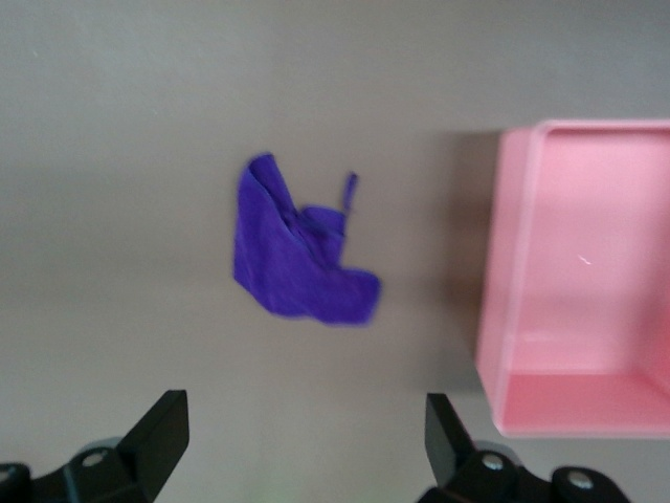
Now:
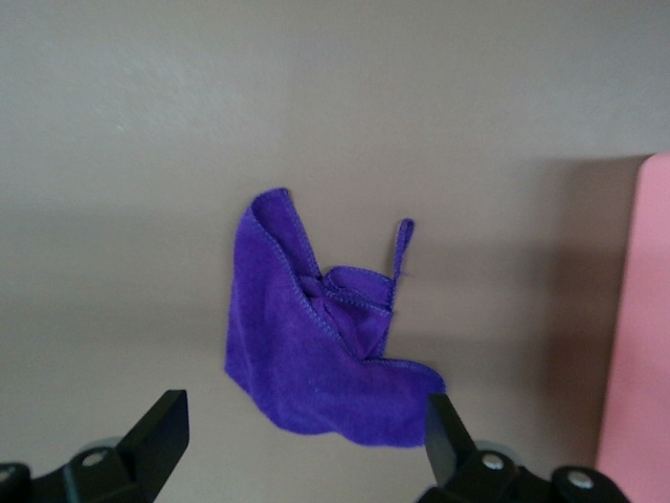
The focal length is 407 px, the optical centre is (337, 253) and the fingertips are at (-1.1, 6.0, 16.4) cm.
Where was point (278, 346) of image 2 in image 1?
[270, 258]
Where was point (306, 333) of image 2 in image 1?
[288, 249]
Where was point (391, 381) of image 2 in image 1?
[344, 282]
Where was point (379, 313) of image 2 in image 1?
[335, 237]
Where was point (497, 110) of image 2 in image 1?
[411, 97]
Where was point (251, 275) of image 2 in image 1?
[249, 212]
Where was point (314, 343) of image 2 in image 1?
[293, 256]
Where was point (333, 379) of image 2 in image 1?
[306, 280]
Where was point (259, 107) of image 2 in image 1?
[250, 97]
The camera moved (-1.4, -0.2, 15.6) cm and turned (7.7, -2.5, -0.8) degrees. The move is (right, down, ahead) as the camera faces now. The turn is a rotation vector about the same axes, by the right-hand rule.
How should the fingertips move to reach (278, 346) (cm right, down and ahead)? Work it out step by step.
In image 1: (270, 258)
Lens distortion: small
With the camera's turn undone = (270, 258) rotated by (-7.7, 2.5, 0.8) degrees = (287, 312)
Disparity in y = 312 − 346 = -34 px
Pixels from centre = 312 − 253 = 59 px
Depth = (focal length × move down − pixels from centre × move ahead) / disparity = (407 × (-0.2) − 59 × 15.6) / (-34) = (-81.4 − 920.4) / (-34) = -1001.8 / (-34) = 29.5 cm
Right of the camera = (x − centre x) × depth / focal length = (278 − 337) × 29.5 / 407 = -4.3 cm
Down from the camera = (y − centre y) × depth / focal length = (346 − 253) × 29.5 / 407 = 6.7 cm
Offset = (right, down, depth) − fingertips = (-4.3, 6.7, 29.5) − (-1.1, 6.0, 16.4) = (-3.2, 0.7, 13.1) cm
Would the fingertips close on that exact spot? no
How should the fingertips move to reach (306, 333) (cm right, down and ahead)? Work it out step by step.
In image 1: (288, 249)
Lens distortion: small
With the camera's turn undone = (288, 249) rotated by (-7.7, 2.5, 0.8) degrees = (305, 303)
Disparity in y = 303 − 333 = -30 px
Pixels from centre = 303 − 253 = 50 px
Depth = (focal length × move down − pixels from centre × move ahead) / disparity = (407 × (-0.2) − 50 × 15.6) / (-30) = (-81.4 − 780) / (-30) = -861.4 / (-30) = 28.7 cm
Right of the camera = (x − centre x) × depth / focal length = (306 − 337) × 28.7 / 407 = -2.2 cm
Down from the camera = (y − centre y) × depth / focal length = (333 − 253) × 28.7 / 407 = 5.6 cm
Offset = (right, down, depth) − fingertips = (-2.2, 5.6, 28.7) − (-1.1, 6.0, 16.4) = (-1.1, -0.4, 12.3) cm
Would the fingertips close on that exact spot? no
